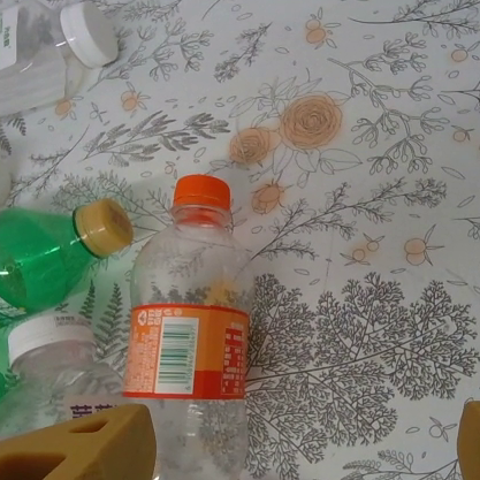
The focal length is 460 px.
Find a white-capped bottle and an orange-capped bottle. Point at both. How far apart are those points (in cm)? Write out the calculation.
White-capped bottle: pixel (22, 59), depth ≈ 30.2 cm
Orange-capped bottle: pixel (191, 275), depth ≈ 21.4 cm
Gap in the image plane ≈ 19.7 cm
Depth gap = 30.2 - 21.4 = 8.8 cm
Total distance = √(gap in the image plane² + depth gap²) = √(19.7² + 8.8²) = 21.6 cm
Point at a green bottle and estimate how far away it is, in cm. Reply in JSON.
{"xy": [7, 267], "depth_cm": 23.7}
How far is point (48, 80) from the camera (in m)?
0.319
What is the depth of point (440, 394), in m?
0.221
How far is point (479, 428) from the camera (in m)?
0.084
